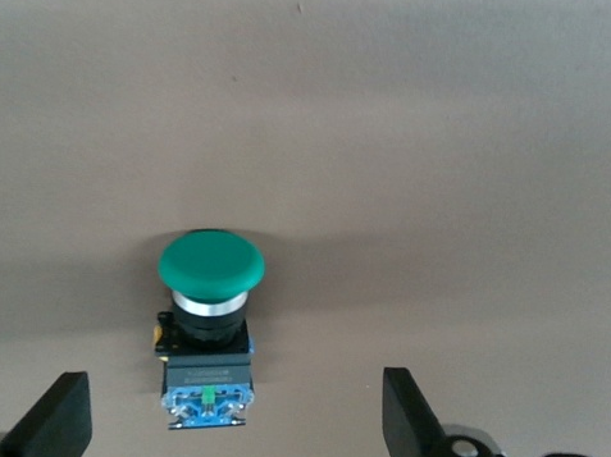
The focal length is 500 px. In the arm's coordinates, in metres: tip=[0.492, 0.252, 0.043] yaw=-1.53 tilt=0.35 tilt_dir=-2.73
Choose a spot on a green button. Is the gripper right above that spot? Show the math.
Green button: pixel (210, 265)
Going straight down, the gripper lands at: (233, 328)
Offset right in the picture ≈ -0.006 m
Offset up in the picture ≈ 0.026 m
Picture right, in the arm's axes = (cos(yaw), sin(yaw)) = (cos(-1.53), sin(-1.53)) = (0.041, -0.999)
Picture up, in the arm's axes = (-sin(yaw), cos(yaw)) = (0.999, 0.041)
Move = offset right · picture right + offset up · picture up = -0.006 · (0.041, -0.999) + 0.026 · (0.999, 0.041) = (0.026, 0.007) m
Target = tip + move = (0.492, 0.252) + (0.026, 0.007) = (0.518, 0.259) m
Length of the move = √(0.026² + 0.007²) = 0.027 m
Lined up (within 0.02 m)? 0.027 ≥ 0.02, so no
